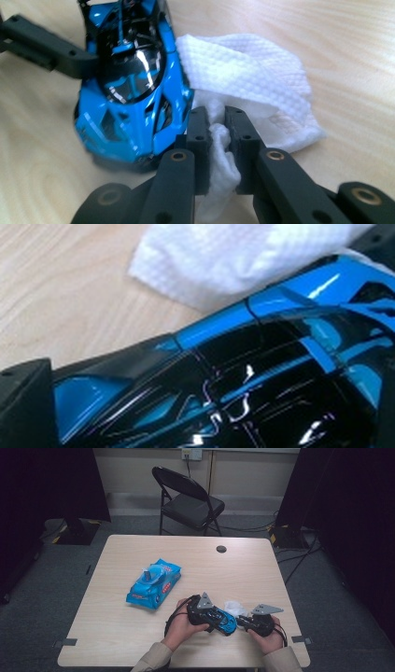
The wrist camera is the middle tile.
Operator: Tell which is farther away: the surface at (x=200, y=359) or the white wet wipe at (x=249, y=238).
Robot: The white wet wipe at (x=249, y=238)
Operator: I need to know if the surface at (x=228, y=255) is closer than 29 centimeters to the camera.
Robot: Yes
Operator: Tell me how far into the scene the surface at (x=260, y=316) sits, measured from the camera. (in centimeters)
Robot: 12.4 centimeters
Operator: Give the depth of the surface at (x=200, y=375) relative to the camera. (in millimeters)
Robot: 103 millimeters
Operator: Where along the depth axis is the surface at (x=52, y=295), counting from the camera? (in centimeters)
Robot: 15.9 centimeters
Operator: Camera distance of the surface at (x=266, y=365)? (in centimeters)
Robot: 10.2 centimeters
